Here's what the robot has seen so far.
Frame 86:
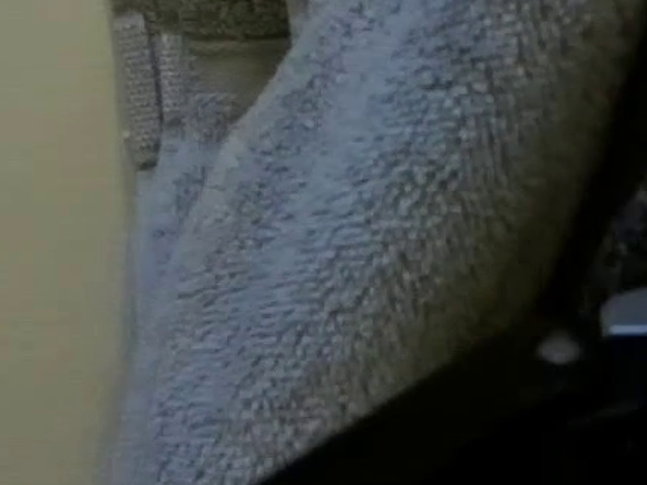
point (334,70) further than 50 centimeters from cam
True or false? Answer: false
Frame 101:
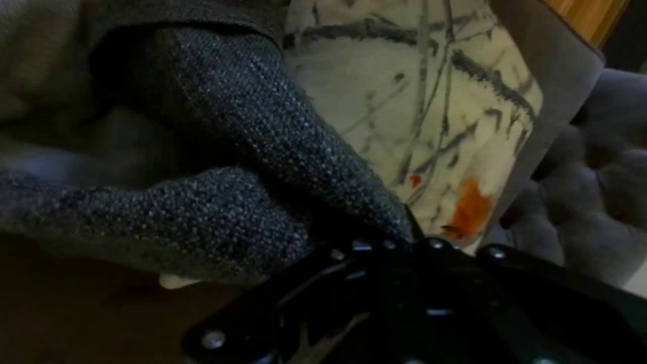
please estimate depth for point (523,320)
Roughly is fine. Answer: 8 centimeters
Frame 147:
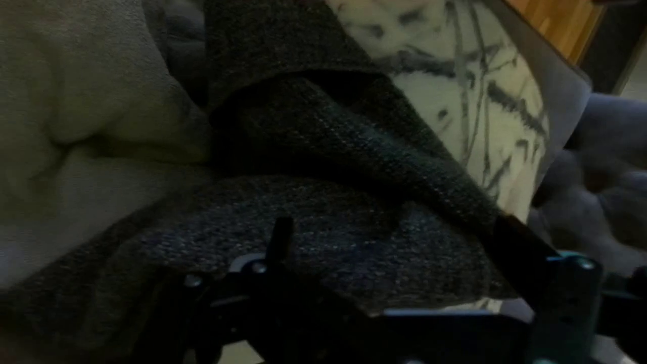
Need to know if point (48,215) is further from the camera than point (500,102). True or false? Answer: false
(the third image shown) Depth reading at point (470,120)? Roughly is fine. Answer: 34 centimeters
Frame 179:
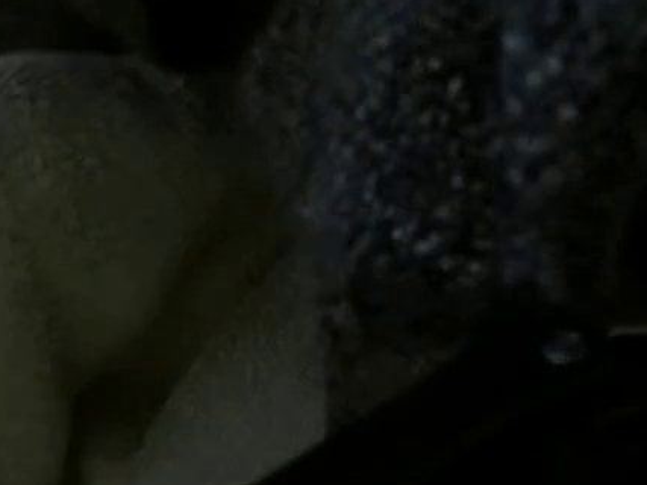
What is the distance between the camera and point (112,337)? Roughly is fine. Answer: 27 centimeters
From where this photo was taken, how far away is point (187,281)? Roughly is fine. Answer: 27 centimeters
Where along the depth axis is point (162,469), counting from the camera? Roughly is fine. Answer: 28 centimeters
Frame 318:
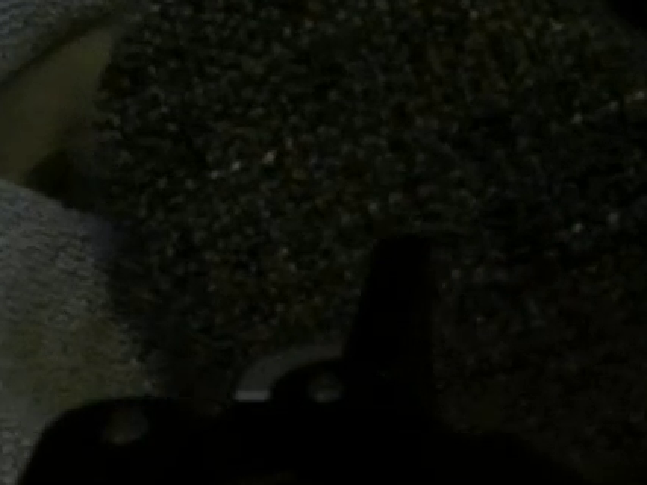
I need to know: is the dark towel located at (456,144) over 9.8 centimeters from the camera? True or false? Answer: true
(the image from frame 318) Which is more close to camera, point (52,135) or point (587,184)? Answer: point (587,184)
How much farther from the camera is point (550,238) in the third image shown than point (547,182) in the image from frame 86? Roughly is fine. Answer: 74 centimeters
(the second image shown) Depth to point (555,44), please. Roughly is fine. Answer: 76 centimeters
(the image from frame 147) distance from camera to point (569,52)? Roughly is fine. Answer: 152 centimeters
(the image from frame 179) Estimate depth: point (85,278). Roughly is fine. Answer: 26 centimeters
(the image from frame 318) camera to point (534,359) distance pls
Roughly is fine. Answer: 18 centimeters
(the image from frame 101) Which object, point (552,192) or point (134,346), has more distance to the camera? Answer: point (552,192)
